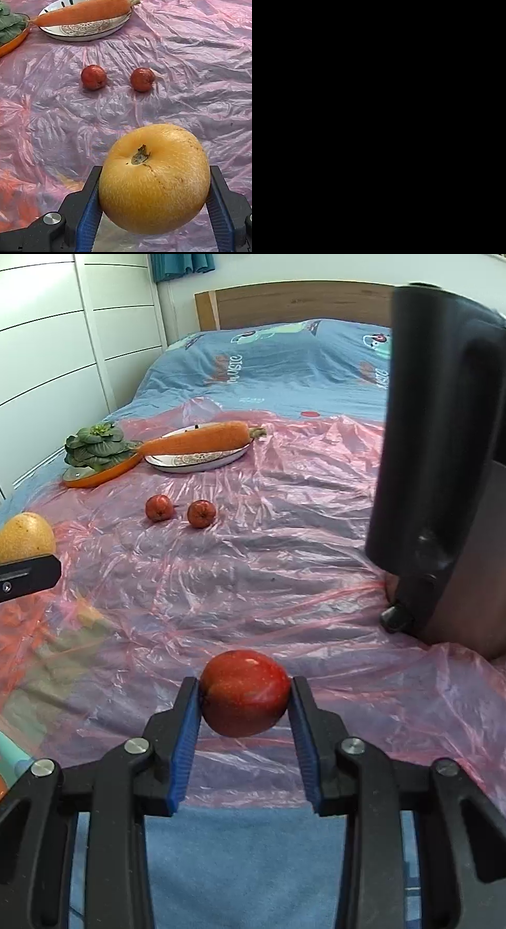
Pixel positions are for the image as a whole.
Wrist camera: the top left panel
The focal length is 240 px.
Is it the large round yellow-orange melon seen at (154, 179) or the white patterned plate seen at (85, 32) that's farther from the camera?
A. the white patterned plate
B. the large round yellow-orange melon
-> A.
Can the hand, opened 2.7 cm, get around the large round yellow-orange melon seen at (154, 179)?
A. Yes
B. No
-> B.
